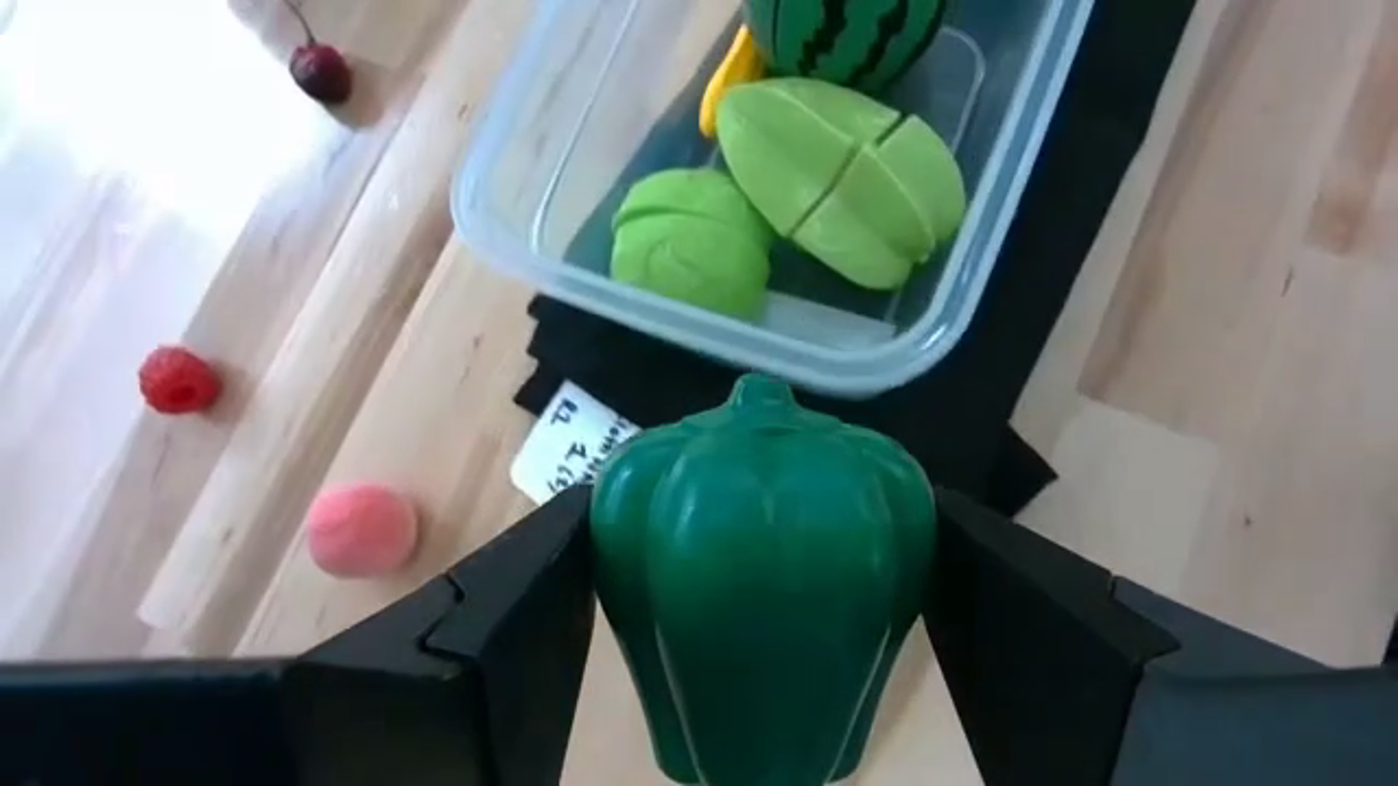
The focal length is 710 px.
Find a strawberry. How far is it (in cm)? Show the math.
Pixel: (180, 380)
Edge pixels: (180, 346), (180, 413)
Size in the image = 413 - 346 = 67 px
Actual size ~ 2.5 cm
Depth = focal length * actual size / size in the image = 710 * 2.5 / 67 = 26.5 cm
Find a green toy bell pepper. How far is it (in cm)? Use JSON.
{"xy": [752, 570], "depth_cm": 8.2}
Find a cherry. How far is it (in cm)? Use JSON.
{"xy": [322, 70], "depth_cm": 27.7}
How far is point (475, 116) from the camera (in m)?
0.279
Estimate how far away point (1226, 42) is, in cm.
23.0
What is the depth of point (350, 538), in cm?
22.2
